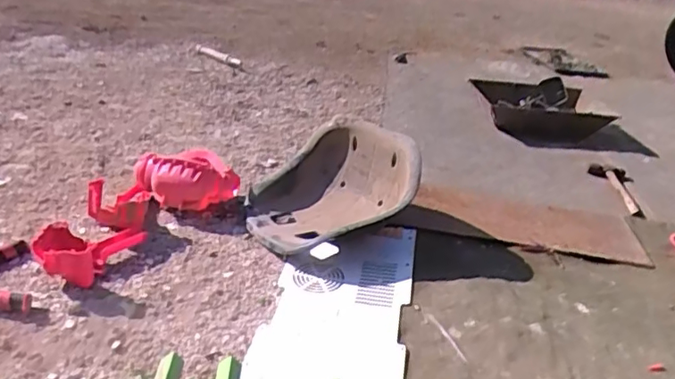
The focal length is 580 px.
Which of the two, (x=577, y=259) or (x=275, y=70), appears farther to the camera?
(x=275, y=70)

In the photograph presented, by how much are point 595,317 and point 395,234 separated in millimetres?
479

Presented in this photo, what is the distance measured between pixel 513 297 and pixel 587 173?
2.178 ft

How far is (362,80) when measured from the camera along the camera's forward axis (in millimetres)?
2188

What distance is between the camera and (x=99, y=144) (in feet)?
6.281

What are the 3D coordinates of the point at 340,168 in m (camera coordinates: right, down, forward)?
(0.008, -0.056, 1.515)

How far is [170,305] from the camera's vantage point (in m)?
1.201

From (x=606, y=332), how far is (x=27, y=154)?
1.686 meters

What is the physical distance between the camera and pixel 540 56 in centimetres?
252.4

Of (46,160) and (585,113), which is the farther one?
(585,113)

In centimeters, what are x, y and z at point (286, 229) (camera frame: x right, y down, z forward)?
(-12.8, 10.0, 143.2)

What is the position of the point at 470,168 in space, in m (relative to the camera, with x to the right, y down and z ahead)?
(0.392, -0.061, 1.706)

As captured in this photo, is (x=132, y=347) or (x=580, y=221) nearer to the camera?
(x=132, y=347)

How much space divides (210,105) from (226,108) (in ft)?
0.231

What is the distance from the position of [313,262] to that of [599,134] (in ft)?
3.881

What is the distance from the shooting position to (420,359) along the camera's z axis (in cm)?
109.7

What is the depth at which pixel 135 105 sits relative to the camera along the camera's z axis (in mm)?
2265

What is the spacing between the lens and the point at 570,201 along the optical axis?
1.555 meters

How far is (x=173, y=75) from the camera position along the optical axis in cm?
250.6

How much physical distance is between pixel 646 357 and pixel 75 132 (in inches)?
72.64

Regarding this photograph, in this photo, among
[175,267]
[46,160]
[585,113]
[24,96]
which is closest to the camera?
[175,267]

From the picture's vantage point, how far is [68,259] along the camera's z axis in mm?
1204

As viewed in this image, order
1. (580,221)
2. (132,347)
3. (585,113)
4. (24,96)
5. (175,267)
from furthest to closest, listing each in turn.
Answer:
1. (24,96)
2. (585,113)
3. (580,221)
4. (175,267)
5. (132,347)
